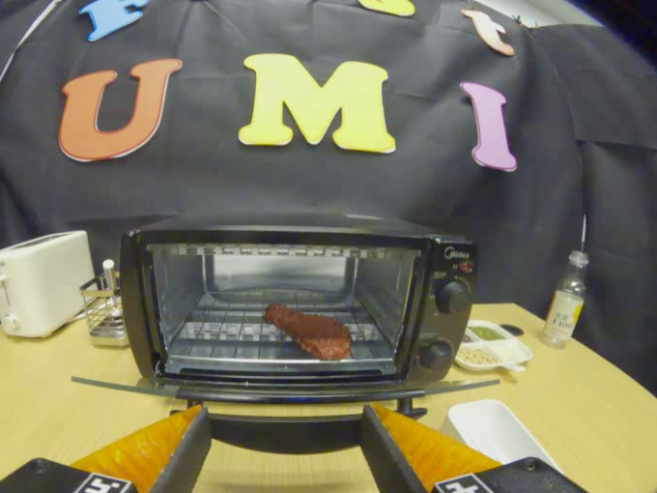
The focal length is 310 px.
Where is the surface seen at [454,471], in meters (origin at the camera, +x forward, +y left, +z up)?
(0.070, -0.046, -0.081)

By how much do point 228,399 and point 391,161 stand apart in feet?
2.055

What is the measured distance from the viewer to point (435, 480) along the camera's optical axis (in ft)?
0.214

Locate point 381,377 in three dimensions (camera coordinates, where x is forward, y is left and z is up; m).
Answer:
(0.295, -0.059, -0.153)

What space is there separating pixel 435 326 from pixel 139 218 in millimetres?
589

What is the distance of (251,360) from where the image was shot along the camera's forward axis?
301 mm

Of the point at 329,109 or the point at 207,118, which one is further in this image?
the point at 329,109

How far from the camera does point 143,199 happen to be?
1.838 ft

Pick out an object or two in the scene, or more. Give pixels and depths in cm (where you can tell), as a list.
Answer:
- white toaster (38,282): 30.6 cm
- small wire rack (103,313)
- empty white tray (498,431): 21.1 cm
- black toaster oven (443,273): 27.5 cm
- small bottle (566,301)

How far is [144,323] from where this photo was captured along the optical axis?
0.239 metres

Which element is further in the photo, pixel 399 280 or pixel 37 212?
pixel 37 212

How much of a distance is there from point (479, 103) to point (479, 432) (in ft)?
2.809

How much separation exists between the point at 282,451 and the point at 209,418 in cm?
4.1

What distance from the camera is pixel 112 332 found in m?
0.339

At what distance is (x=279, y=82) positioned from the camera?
0.611 metres

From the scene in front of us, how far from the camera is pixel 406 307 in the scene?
29.7cm

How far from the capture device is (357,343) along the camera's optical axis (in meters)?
0.346

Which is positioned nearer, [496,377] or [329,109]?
[496,377]
